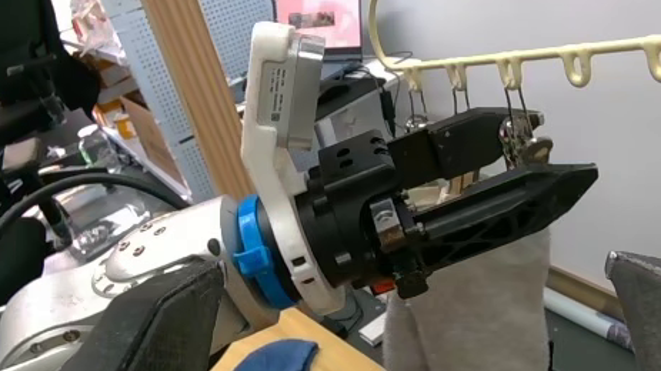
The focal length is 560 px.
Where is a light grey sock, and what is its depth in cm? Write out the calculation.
Location: (478, 317)
Endpoints: (387, 325), (546, 327)
Size in the image = √((546 - 387)² + (327 - 325)²) = 159 px
Real size ≈ 10.1 cm
Distance = focal length · real size / size in the image = 560 · 10.1 / 159 = 35.6 cm
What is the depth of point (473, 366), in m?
0.351
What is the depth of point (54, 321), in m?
0.216
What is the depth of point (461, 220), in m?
0.214
